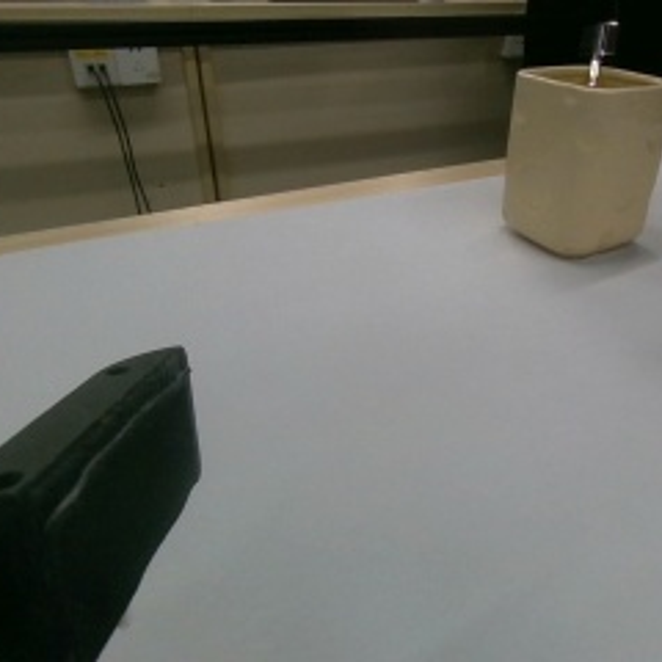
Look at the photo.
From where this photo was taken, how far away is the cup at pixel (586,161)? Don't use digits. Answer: Thirty-six centimetres
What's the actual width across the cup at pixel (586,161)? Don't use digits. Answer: Ten centimetres
